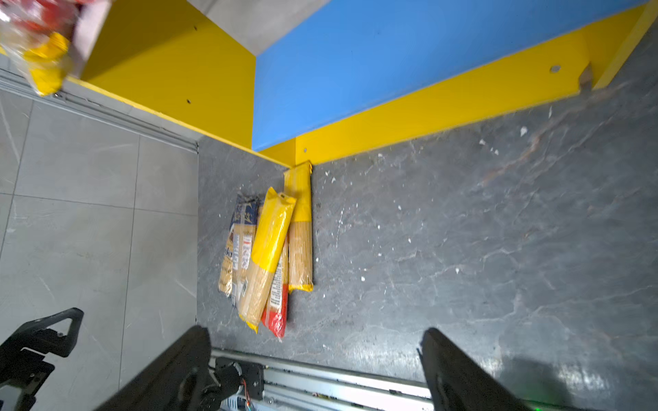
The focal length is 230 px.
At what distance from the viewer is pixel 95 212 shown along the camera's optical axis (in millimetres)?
699

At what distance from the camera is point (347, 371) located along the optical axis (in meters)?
0.44

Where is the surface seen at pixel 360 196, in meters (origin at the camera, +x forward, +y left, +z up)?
(0.463, -0.090, 0.018)

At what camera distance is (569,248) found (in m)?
0.28

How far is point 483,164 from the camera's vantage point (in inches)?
13.61

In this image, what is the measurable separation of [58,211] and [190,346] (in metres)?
0.88

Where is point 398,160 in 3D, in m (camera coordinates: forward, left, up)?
(0.425, -0.152, 0.079)

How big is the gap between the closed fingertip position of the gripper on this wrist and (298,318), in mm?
467

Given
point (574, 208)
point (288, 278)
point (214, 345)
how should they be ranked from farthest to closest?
point (214, 345) > point (288, 278) > point (574, 208)

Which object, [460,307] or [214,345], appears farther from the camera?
[214,345]

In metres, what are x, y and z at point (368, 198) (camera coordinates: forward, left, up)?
(0.451, -0.104, 0.012)

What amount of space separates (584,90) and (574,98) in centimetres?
1.1

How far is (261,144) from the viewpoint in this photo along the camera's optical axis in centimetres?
44.3

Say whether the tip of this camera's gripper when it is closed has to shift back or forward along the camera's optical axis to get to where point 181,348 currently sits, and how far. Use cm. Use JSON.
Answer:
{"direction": "back", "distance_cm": 1.9}

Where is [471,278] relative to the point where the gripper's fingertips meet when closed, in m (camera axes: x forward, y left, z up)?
(0.243, -0.230, -0.050)

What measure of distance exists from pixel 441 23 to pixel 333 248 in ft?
1.23

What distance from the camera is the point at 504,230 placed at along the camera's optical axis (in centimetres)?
32.2

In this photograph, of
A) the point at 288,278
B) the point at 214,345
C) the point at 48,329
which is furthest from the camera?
the point at 214,345

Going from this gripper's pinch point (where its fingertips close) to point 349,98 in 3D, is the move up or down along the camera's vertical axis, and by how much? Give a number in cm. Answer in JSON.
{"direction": "up", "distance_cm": 19.7}

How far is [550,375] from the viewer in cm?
27.9

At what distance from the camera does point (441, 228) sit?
0.37 meters

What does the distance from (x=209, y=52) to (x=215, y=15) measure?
210 mm

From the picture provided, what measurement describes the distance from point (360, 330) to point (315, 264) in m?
0.15

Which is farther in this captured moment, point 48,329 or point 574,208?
point 48,329

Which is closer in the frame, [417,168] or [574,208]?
[574,208]

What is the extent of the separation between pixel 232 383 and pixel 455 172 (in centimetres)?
66.6

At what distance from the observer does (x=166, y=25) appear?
0.35m
